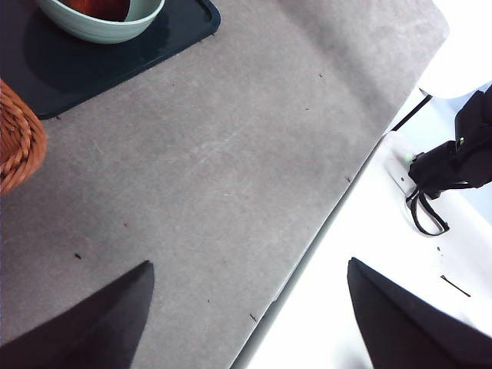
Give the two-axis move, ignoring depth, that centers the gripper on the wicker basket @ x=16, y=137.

Move 0.155 m to the left and 0.019 m up to align with the wicker basket @ x=16, y=137.

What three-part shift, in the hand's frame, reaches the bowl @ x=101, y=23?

0.128 m to the left, 0.095 m up and 0.220 m forward to get there.

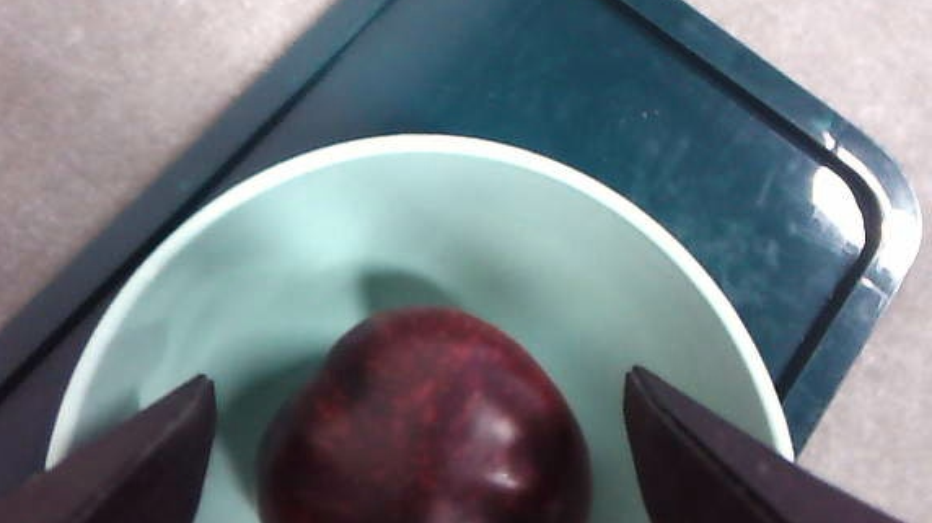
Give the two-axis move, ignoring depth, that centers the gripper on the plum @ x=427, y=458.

Move 0.000 m to the left and 0.008 m down to align with the plum @ x=427, y=458.

